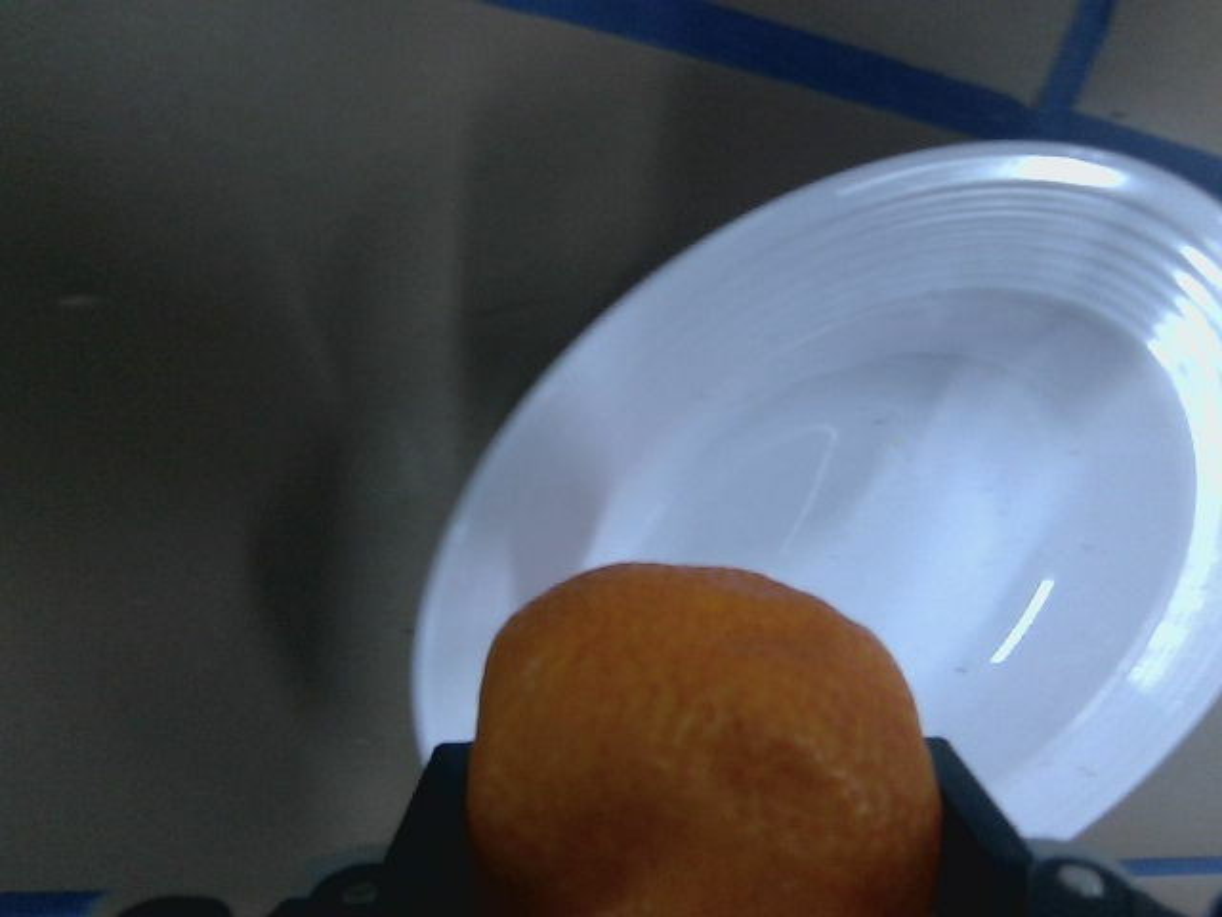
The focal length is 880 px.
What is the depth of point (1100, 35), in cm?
19.9
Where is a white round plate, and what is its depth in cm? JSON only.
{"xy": [919, 396], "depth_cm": 21.3}
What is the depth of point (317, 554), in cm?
20.4
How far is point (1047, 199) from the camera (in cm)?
17.6
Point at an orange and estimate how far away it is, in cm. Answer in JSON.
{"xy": [701, 744], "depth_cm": 11.2}
